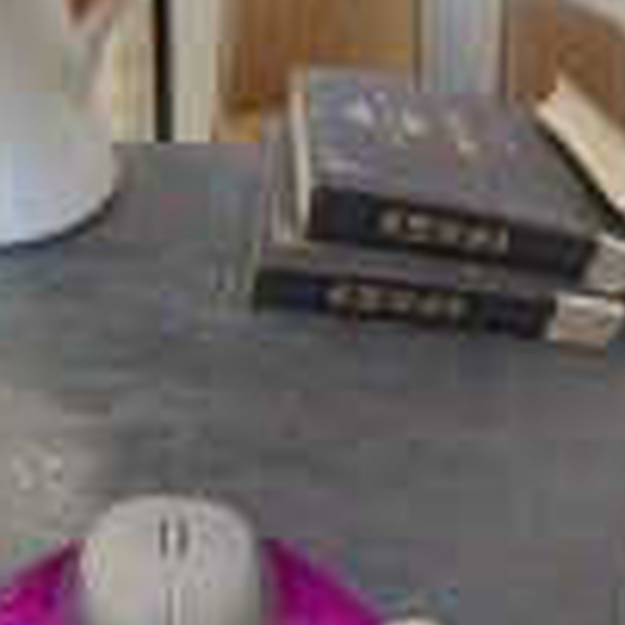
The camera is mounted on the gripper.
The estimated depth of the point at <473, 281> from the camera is 28 centimeters.
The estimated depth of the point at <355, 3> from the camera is 99 centimeters.
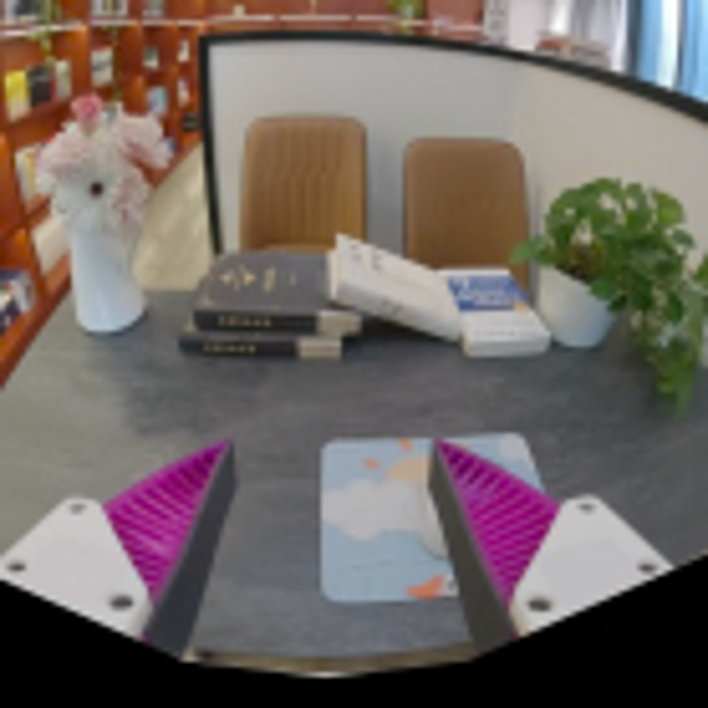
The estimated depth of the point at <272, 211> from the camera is 140 centimeters.
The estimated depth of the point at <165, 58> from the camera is 307 centimeters.
